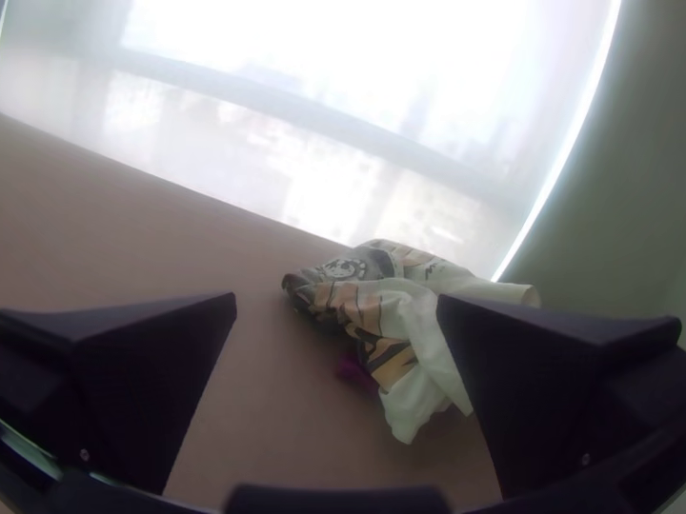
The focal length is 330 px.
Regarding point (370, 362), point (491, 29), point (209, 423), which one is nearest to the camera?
point (209, 423)

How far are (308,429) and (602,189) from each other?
0.757 m

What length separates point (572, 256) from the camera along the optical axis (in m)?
0.632

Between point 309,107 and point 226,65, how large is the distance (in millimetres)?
229

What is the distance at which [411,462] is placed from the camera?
0.261 metres

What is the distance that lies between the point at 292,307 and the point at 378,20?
60.3cm

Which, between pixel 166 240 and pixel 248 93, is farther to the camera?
pixel 248 93

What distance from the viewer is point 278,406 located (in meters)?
0.271

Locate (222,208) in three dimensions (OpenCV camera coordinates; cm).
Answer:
(-20.2, -7.8, 52.0)

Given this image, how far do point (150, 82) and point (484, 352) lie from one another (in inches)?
35.58

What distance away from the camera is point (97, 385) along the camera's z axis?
4.4 cm

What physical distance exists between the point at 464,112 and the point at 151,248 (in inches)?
26.23

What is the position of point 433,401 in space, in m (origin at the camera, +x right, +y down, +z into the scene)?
(0.081, 0.132, 0.267)

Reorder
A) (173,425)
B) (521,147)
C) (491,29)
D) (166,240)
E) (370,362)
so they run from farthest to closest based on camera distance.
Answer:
(521,147)
(491,29)
(166,240)
(370,362)
(173,425)

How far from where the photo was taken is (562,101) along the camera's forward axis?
0.602 meters

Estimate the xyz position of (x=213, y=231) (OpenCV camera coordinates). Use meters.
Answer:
(-0.189, -0.034, 0.454)

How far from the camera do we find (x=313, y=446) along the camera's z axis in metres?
0.248

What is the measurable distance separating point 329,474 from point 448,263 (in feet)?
0.924

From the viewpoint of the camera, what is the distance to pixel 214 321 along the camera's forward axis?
91 mm

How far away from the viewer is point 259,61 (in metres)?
0.623

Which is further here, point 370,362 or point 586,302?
point 586,302

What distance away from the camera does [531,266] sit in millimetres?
740

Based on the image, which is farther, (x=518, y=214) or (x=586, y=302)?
(x=518, y=214)
